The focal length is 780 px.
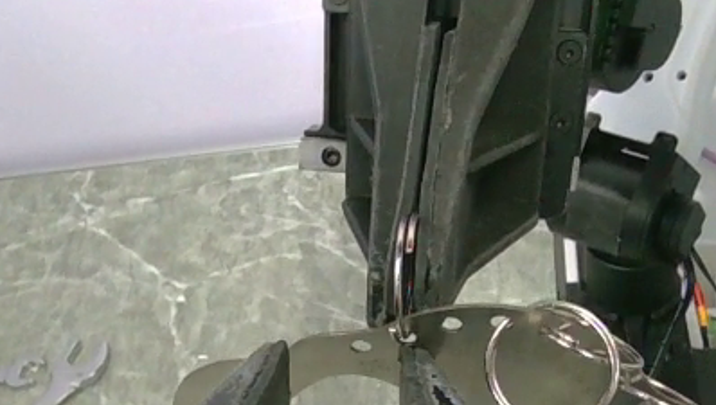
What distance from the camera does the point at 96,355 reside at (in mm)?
642

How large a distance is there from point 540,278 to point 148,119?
48.4cm

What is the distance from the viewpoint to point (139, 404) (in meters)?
0.595

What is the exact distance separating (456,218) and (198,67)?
2.288 ft

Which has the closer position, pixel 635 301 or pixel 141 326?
pixel 635 301

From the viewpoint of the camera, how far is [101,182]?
0.831 metres

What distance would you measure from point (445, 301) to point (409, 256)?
1.5 cm

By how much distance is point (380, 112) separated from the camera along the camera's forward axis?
164 millimetres

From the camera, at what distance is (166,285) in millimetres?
688

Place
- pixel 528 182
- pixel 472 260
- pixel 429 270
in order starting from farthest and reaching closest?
pixel 528 182, pixel 472 260, pixel 429 270

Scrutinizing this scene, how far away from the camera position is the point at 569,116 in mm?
205

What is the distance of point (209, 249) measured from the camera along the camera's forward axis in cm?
71.1

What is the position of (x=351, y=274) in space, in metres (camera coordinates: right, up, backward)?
(-0.005, -0.061, -0.644)

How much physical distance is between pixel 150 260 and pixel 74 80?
0.247m

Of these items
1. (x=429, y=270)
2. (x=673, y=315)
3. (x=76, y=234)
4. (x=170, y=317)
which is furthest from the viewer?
(x=76, y=234)

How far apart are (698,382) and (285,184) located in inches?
16.29

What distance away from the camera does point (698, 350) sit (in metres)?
0.507

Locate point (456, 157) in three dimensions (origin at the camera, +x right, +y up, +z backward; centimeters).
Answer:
(2.0, 0.9, -15.6)

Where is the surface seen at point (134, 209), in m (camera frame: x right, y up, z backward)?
(-0.223, -0.008, -0.781)

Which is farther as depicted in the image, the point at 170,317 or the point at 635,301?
the point at 170,317

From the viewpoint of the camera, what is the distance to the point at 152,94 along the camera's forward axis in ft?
2.768
